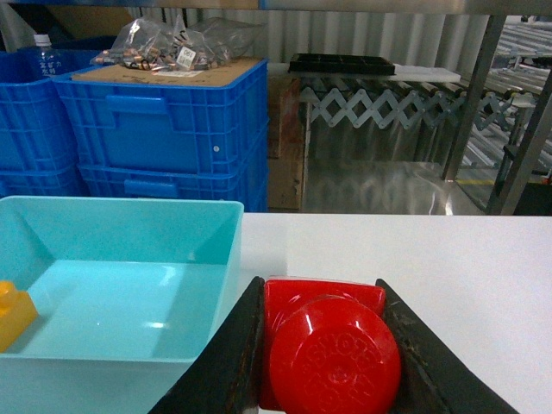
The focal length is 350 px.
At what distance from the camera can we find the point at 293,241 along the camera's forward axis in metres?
0.553

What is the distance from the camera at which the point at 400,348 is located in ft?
0.233

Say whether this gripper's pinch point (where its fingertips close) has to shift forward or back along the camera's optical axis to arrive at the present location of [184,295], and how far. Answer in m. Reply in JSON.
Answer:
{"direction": "forward", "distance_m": 0.340}

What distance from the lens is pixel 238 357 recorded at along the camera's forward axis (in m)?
0.066

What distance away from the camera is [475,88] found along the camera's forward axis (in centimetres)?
117.4

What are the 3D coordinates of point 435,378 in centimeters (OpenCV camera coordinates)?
(2.8, 3.0, 6.3)

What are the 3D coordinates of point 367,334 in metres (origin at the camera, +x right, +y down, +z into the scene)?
(0.017, 0.024, 0.068)

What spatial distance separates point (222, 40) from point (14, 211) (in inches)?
23.22

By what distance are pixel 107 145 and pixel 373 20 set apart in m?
1.708

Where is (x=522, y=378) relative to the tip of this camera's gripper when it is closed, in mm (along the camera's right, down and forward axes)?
(248, 151, 266)

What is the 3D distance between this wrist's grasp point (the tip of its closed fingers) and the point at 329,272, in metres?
0.404

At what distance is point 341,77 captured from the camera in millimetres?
1471

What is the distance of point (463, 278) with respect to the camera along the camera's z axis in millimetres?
499

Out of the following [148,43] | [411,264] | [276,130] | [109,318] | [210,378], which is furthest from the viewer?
[276,130]

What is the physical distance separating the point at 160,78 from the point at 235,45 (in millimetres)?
238

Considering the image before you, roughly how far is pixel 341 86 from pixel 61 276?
4.262 feet

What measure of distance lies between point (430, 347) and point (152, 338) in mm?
380

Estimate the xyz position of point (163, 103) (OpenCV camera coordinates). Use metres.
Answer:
(-0.193, -0.185, 0.568)

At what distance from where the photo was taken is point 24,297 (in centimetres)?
38.7

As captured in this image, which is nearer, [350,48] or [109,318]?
[109,318]

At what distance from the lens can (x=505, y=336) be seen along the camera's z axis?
412 mm

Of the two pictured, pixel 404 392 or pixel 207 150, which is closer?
pixel 404 392

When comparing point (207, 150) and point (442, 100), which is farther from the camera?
point (442, 100)

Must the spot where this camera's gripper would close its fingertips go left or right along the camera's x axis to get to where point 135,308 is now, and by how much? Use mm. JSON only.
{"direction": "left", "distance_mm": 187}

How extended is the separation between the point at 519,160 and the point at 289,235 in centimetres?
78.2

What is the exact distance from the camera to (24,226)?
46.7 cm

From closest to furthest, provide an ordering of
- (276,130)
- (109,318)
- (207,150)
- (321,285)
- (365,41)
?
(321,285), (109,318), (207,150), (276,130), (365,41)
